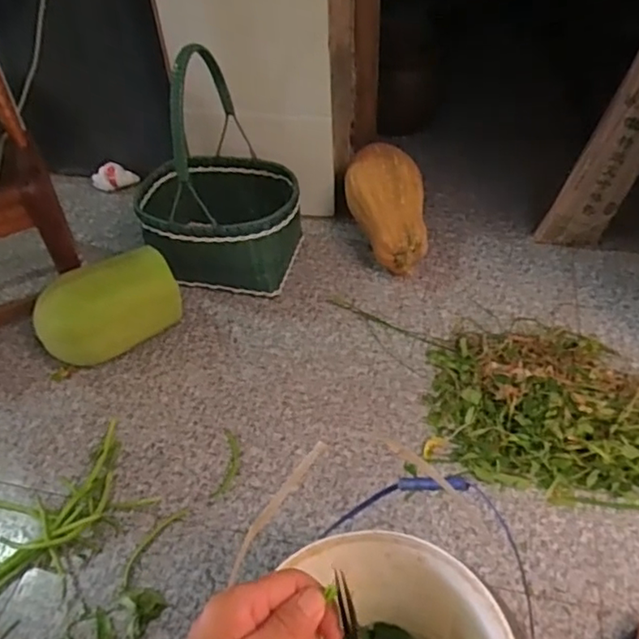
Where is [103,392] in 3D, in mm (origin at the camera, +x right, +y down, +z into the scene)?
(-381, 128, 1054)

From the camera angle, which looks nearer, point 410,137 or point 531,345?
point 531,345

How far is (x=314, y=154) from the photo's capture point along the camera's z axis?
1258mm

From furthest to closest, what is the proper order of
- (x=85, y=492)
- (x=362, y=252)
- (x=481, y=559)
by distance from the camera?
(x=362, y=252) → (x=85, y=492) → (x=481, y=559)

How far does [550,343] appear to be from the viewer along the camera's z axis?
41.70 inches

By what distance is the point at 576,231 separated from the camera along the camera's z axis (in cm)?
122.5

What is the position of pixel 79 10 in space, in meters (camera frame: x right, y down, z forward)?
(-0.467, -0.601, 1.164)

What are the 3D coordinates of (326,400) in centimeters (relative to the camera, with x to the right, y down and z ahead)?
(1.2, 13.9, 101.9)

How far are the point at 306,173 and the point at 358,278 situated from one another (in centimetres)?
26.2

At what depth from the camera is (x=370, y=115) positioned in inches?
53.73

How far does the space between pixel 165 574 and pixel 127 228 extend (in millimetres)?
870

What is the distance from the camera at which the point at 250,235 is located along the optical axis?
1.10 m

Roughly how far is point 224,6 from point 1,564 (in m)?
0.99

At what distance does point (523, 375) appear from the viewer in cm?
99.9

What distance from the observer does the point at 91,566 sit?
843 mm

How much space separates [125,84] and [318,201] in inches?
19.58

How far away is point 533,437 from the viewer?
908 mm

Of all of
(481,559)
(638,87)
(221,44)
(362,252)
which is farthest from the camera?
(362,252)

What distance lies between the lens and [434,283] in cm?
120.3

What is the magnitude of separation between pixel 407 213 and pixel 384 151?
0.17m

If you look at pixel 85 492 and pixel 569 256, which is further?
pixel 569 256

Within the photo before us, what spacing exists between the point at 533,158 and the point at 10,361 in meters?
1.22

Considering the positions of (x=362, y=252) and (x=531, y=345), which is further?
(x=362, y=252)
